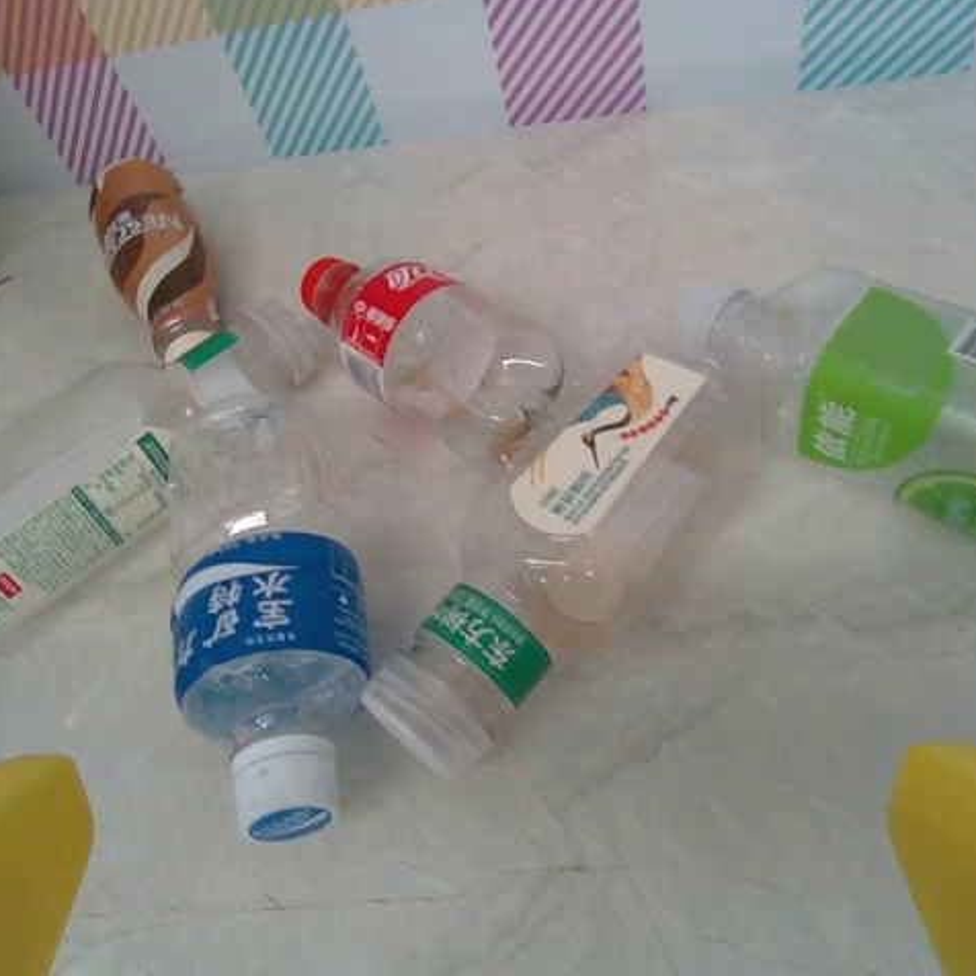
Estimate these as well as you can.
Q: Destination is the blue-labelled bottle seen at <269, 622>. Moving the brown-label bottle seen at <146, 228> there: closer to the camera or farther from the camera?
A: closer
Q: Suppose the gripper slides to the right. Is it moving toward the blue-labelled bottle seen at <269, 622>? (yes/no)
A: No.
Q: The blue-labelled bottle seen at <269, 622> remains still. In the picture, must the brown-label bottle seen at <146, 228> travel down or up to get to it?
A: down
